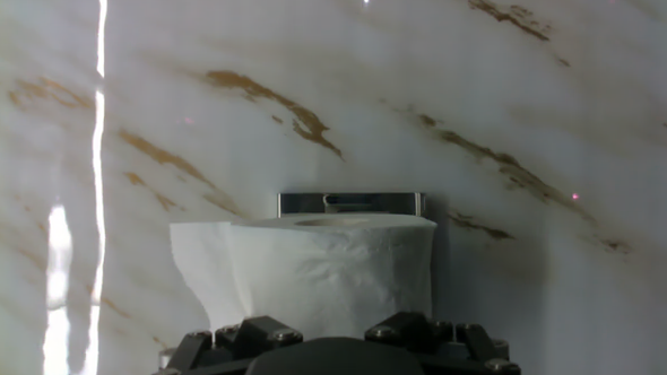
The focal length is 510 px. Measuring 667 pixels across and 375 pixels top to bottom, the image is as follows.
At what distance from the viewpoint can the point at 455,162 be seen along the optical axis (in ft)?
1.115

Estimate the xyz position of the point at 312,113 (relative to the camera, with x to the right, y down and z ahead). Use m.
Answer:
(-0.014, -0.051, 0.350)

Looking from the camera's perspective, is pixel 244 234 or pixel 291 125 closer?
pixel 244 234

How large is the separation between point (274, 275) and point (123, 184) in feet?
0.681

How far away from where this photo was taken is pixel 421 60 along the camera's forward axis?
1.125 ft

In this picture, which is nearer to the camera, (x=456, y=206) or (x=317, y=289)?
(x=317, y=289)

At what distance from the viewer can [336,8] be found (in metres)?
0.349

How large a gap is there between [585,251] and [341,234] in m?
0.213

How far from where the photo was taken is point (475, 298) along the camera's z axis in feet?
1.107

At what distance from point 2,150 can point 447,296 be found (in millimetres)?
328

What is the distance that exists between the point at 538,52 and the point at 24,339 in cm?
40.5

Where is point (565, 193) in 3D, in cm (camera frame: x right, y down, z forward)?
(15.2, 0.4, 33.3)

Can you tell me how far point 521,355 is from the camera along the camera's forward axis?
33.4cm

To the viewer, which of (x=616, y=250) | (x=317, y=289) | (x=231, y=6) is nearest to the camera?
(x=317, y=289)

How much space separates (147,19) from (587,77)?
302 millimetres

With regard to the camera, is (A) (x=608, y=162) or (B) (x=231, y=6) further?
(B) (x=231, y=6)

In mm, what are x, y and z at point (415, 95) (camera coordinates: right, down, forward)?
(55, -62, 343)

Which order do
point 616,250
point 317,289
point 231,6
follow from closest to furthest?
1. point 317,289
2. point 616,250
3. point 231,6

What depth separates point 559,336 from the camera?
33.2 cm

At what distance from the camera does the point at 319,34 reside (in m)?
0.350

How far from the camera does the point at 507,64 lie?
1.107ft

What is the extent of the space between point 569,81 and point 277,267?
0.244 meters

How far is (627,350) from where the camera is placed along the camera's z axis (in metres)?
0.328
